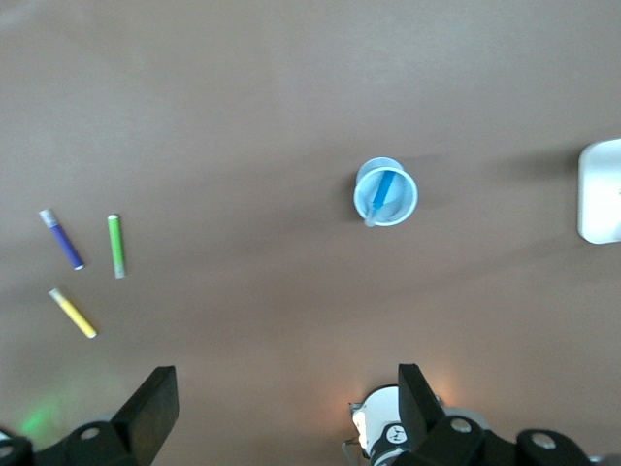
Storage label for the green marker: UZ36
up or down, gripper frame, gripper line to the blue cup at column 411, row 200, how far
In cm, please. Roughly is fine. Format: JSON Use signs: + is down.
=> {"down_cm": -6}
The gripper needs to line up with the blue cup at column 411, row 200; what side-to-side move does that take, in cm? Roughly is fine. Format: JSON Count right as positive.
=> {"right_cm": 16}
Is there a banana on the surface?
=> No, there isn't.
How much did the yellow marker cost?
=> Can't tell from the photo.
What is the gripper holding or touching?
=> Nothing.
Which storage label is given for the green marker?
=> UZ36
How far should I advance the hand so its fingertips are level with the blue cup at column 411, row 200, in cm? Roughly is fine. Format: JSON
=> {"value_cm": 40}
